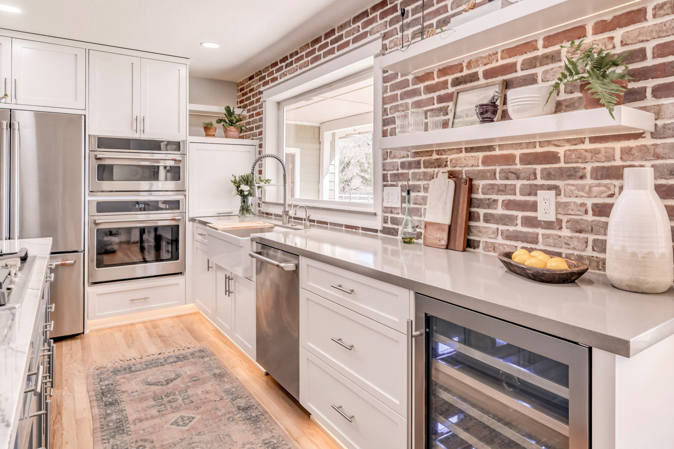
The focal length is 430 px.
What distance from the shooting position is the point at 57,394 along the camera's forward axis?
267 centimetres

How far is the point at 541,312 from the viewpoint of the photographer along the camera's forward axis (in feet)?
3.66

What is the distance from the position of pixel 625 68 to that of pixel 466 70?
2.59 feet

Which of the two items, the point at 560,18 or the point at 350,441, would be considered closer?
the point at 560,18

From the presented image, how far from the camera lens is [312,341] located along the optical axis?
2.17 meters

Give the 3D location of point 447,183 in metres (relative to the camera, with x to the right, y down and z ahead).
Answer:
(0.56, -0.21, 2.13)

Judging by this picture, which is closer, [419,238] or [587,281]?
[587,281]

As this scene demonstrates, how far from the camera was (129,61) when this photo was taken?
3.74 metres

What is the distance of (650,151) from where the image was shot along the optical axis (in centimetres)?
140

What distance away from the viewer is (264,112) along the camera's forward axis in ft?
13.5

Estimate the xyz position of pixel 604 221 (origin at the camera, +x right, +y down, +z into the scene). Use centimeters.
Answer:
(98, -2, 154)

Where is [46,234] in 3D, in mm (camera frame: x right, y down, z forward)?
(-2288, 68, 3452)

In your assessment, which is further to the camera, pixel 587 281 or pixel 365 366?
pixel 365 366

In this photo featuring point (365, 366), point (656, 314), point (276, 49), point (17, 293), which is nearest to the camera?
point (656, 314)

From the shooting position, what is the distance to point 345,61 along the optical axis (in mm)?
2901

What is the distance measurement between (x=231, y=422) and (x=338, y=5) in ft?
8.30

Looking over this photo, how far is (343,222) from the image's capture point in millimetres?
3009

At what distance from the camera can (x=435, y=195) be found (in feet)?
7.19

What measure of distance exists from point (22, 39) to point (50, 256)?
6.30 ft

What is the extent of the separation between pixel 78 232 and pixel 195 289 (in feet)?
3.66

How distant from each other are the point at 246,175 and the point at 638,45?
11.2 ft

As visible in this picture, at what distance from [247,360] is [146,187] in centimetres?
184

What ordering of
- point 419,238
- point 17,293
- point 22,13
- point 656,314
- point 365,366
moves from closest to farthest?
1. point 656,314
2. point 17,293
3. point 365,366
4. point 419,238
5. point 22,13
